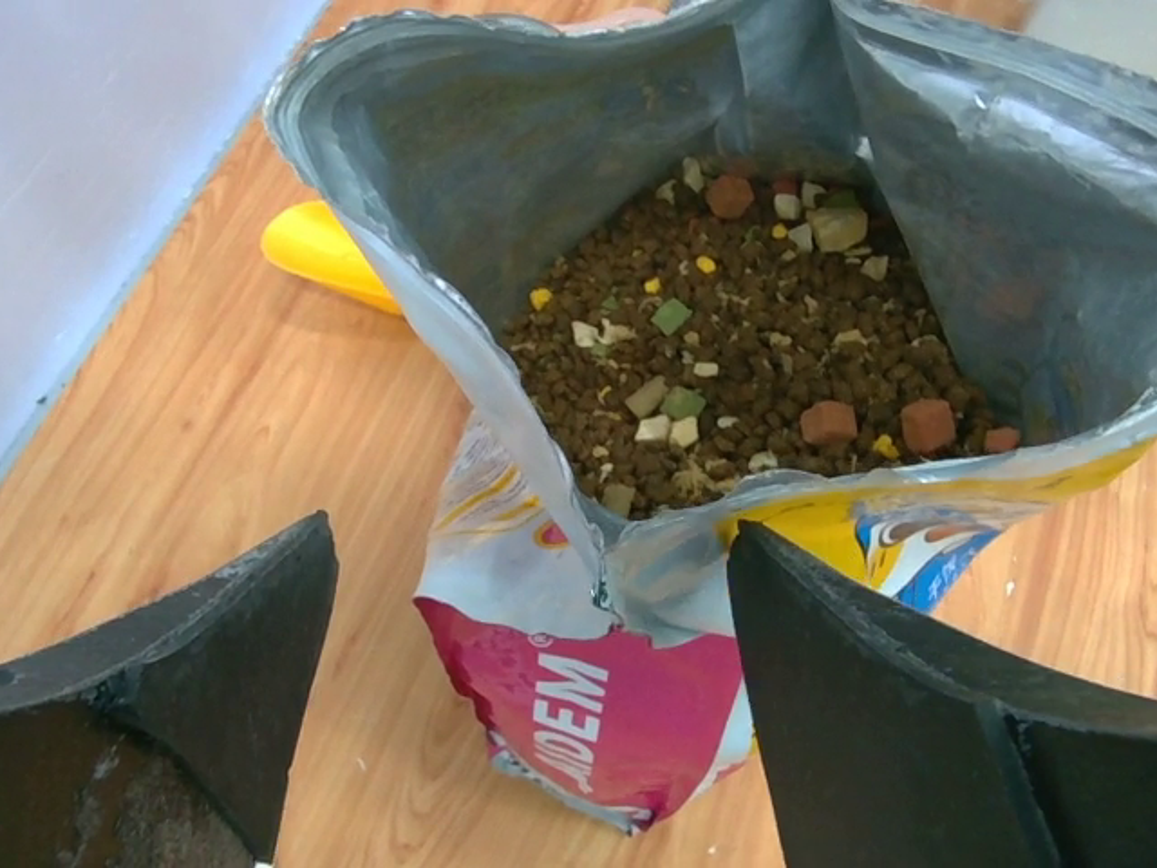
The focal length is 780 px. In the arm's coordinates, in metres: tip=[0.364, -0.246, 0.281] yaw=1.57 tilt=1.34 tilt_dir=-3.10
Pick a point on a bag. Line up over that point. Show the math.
Bag: at (1091, 212)
Where the gripper would land: (586, 636)
Gap right in the image ≈ 0.120 m
Gap up in the image ≈ 0.067 m
Image right, in the arm's axes = (cos(yaw), sin(yaw)) = (cos(1.57), sin(1.57)) = (0.001, 1.000)
Image up, in the arm's axes = (-sin(yaw), cos(yaw)) = (-1.000, 0.001)
Move = gap right * image right + gap up * image up = 0.120 * (0.001, 1.000) + 0.067 * (-1.000, 0.001) = (-0.067, 0.120) m
New position = tip + move = (0.364, -0.246) + (-0.067, 0.120) = (0.297, -0.126) m
Length of the move = sqrt((-0.067)^2 + 0.120^2) = 0.137 m
Already lined up (within 0.02 m)? 0.137 >= 0.02, so no
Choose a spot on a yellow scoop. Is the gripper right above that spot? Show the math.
Yellow scoop: at (308, 245)
Where the gripper would land: (586, 636)
Gap right in the image ≈ -0.172 m
Gap up in the image ≈ 0.258 m
Image right, in the arm's axes = (cos(yaw), sin(yaw)) = (cos(1.57), sin(1.57)) = (0.001, 1.000)
Image up, in the arm's axes = (-sin(yaw), cos(yaw)) = (-1.000, 0.001)
Move = gap right * image right + gap up * image up = -0.172 * (0.001, 1.000) + 0.258 * (-1.000, 0.001) = (-0.258, -0.172) m
New position = tip + move = (0.364, -0.246) + (-0.258, -0.172) = (0.106, -0.418) m
Length of the move = sqrt((-0.258)^2 + (-0.172)^2) = 0.310 m
Lined up (within 0.02 m)? 0.310 >= 0.02, so no
